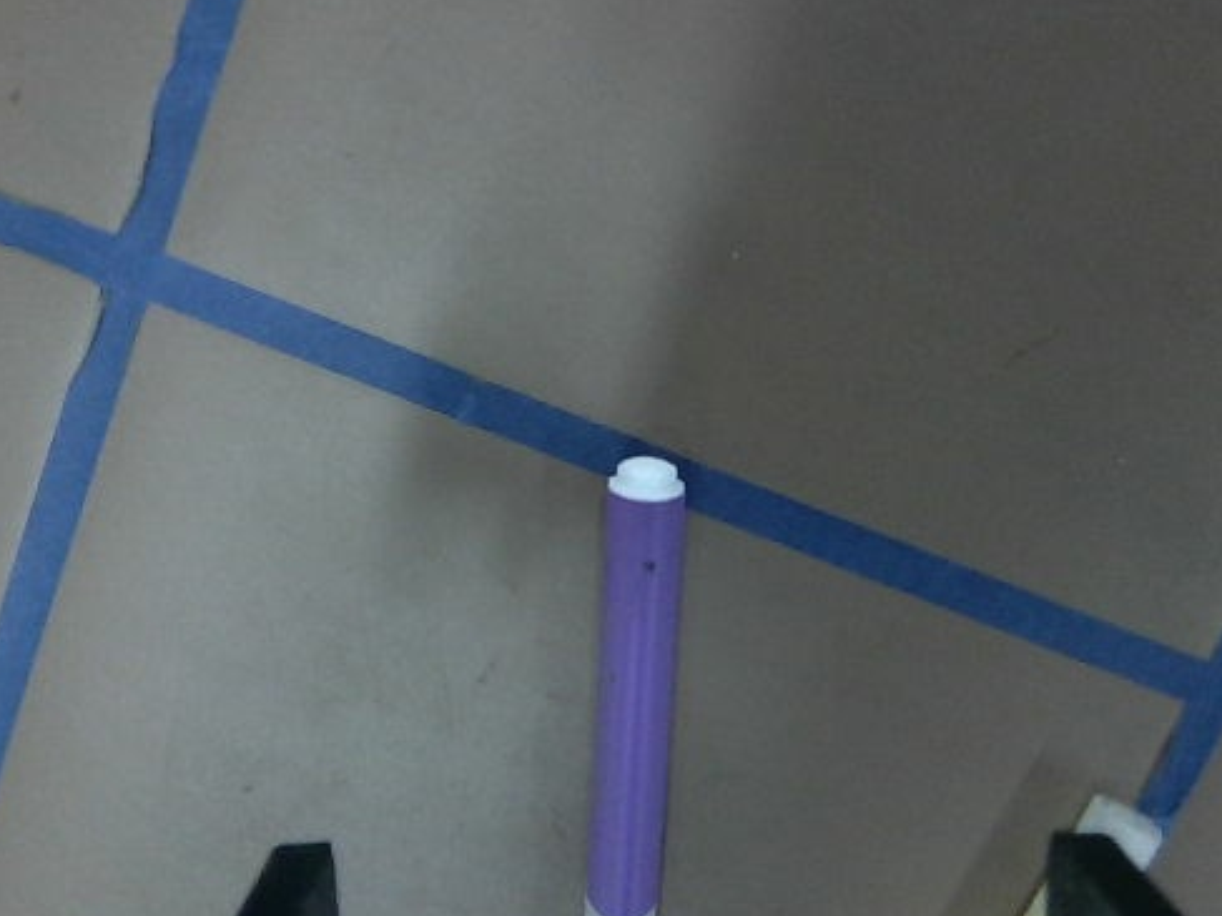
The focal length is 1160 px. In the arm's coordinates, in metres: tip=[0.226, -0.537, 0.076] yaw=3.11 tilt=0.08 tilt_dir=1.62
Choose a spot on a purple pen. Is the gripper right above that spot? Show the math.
Purple pen: at (646, 515)
Where the gripper would land: (655, 659)
Offset right in the image ~ -0.002 m
Offset up in the image ~ 0.031 m
Image right, in the arm's axes = (cos(yaw), sin(yaw)) = (cos(3.11), sin(3.11)) = (-1.000, 0.032)
Image up, in the arm's axes = (-sin(yaw), cos(yaw)) = (-0.032, -1.000)
Move = offset right * image right + offset up * image up = -0.002 * (-1.000, 0.032) + 0.031 * (-0.032, -1.000) = (0.001, -0.031) m
Goal = tip + move = (0.226, -0.537) + (0.001, -0.031) = (0.227, -0.568) m
Distance to move = sqrt(0.001**2 + (-0.031)**2) = 0.031 m
Lined up (within 0.02 m)? 0.031 >= 0.02, so no
